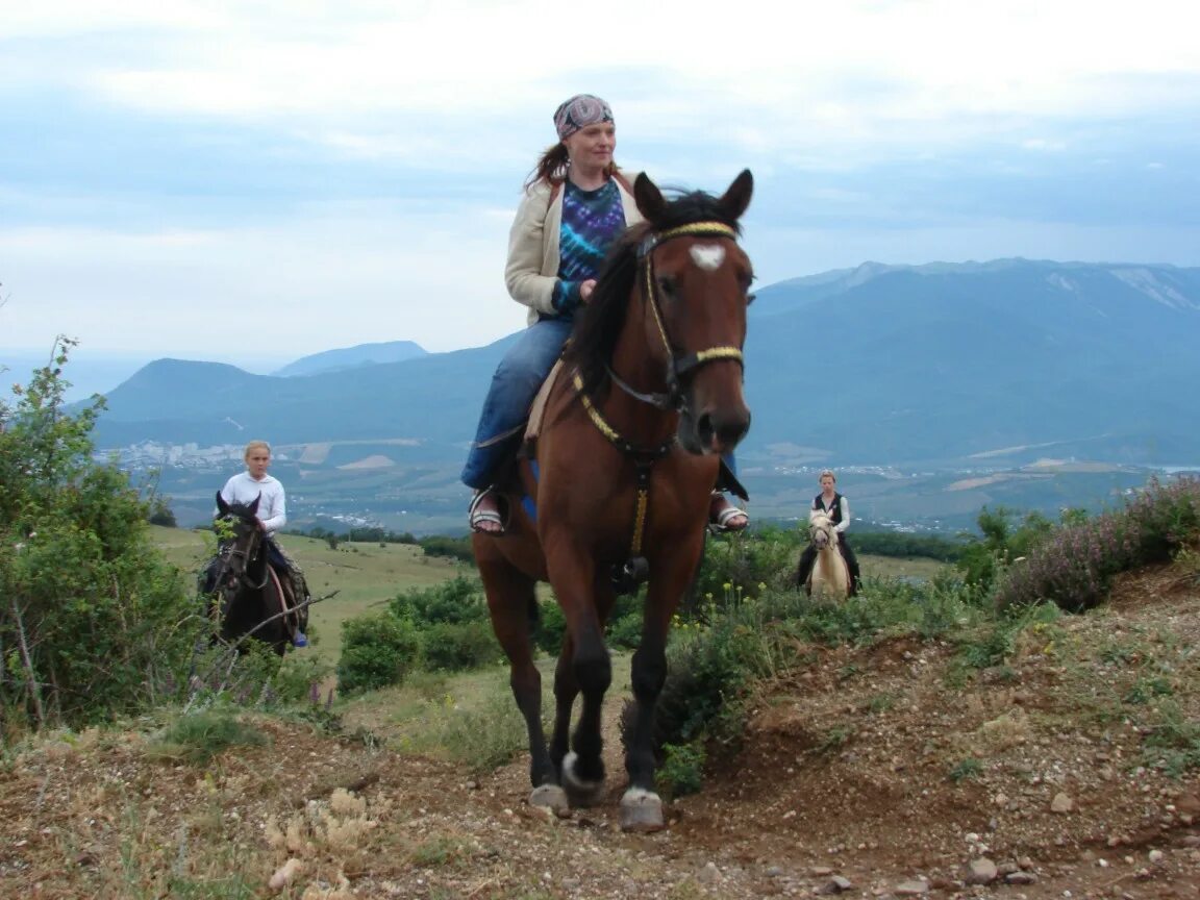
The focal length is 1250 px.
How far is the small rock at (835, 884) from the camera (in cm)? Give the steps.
Edges: (821, 887), (854, 887)
Real size ≈ 13.6 cm
Size in the image = 854 - 821 = 33 px
Distance = focal length · real size / size in the image = 1250 · 13.6 / 33 = 515.2 cm
